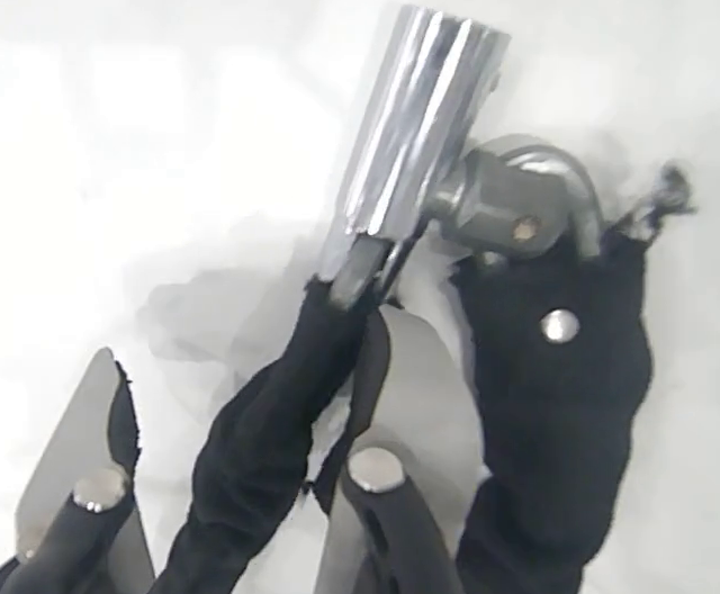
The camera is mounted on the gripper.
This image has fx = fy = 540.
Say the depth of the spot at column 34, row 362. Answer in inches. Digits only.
5.0

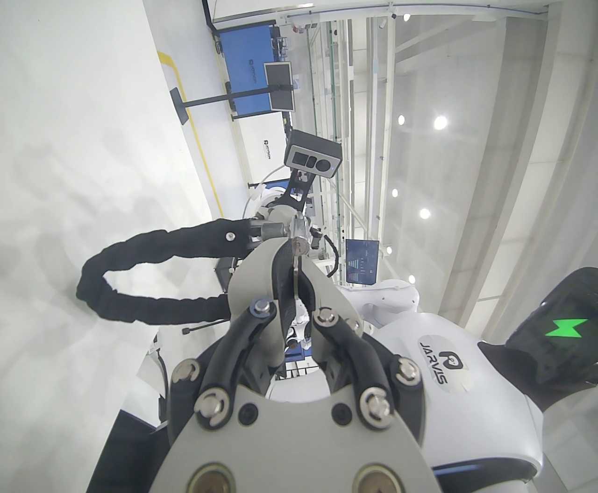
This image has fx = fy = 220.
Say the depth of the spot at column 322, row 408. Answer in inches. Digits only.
2.4

